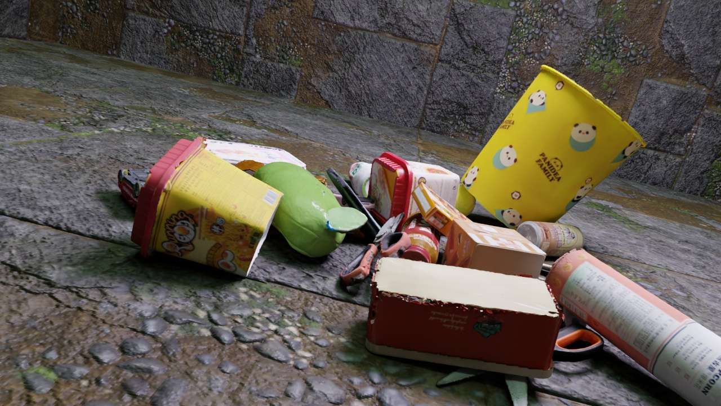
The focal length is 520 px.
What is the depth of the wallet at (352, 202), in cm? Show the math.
Endpoints: (326, 169), (375, 235)
True span ≈ 12.2 cm
Span in pixels = √((375 − 326)² + (235 − 169)²) = 82 px
Distance from the camera = focal length × true span / span in pixels = 520 × 12.2 / 82 = 77.4 cm
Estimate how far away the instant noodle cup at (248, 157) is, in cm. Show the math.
Endpoints: (212, 152), (305, 164)
True span ≈ 16.5 cm
Span in pixels = √((305 − 212)² + (164 − 152)²) = 94 px
Distance from the camera = focal length × true span / span in pixels = 520 × 16.5 / 94 = 91.3 cm
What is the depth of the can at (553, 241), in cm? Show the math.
Endpoints: (516, 230), (582, 235)
True span ≈ 11.5 cm
Span in pixels = √((582 − 516)² + (235 − 230)²) = 66 px
Distance from the camera = focal length × true span / span in pixels = 520 × 11.5 / 66 = 90.6 cm
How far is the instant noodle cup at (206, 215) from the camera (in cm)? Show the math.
Endpoints: (144, 184), (264, 239)
True span ≈ 14.2 cm
Span in pixels = √((264 − 144)² + (239 − 184)²) = 132 px
Distance from the camera = focal length × true span / span in pixels = 520 × 14.2 / 132 = 55.9 cm
